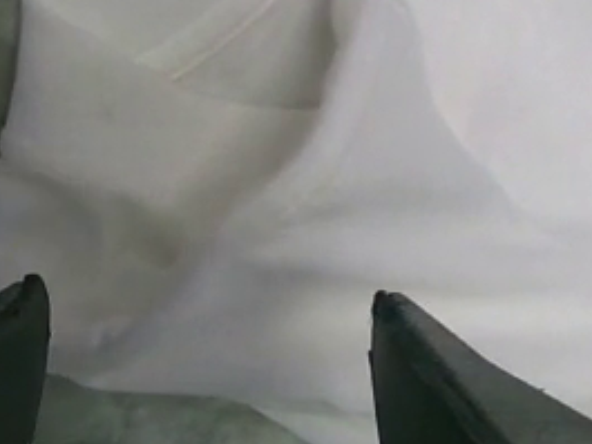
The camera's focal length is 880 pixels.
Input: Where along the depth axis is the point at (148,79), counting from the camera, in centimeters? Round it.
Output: 18cm.
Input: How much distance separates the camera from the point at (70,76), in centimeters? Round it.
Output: 17cm.
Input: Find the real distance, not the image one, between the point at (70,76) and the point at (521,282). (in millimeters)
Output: 136mm.
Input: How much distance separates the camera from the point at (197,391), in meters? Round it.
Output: 0.20m.
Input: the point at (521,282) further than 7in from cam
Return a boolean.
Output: True
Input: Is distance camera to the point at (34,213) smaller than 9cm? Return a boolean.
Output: False
